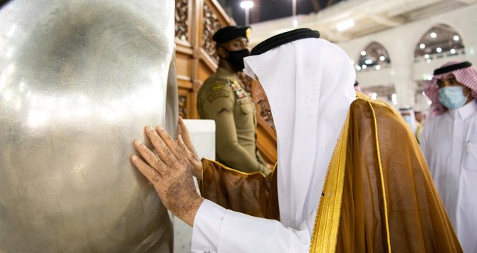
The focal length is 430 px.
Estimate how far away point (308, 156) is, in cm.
109.6
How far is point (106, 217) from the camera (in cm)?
86.1
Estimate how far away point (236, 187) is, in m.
1.414
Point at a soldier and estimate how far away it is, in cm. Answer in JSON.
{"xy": [231, 103], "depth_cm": 194.0}
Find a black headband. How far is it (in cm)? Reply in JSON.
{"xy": [283, 40], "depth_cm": 120.6}
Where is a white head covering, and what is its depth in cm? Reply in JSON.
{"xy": [304, 116], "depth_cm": 111.7}
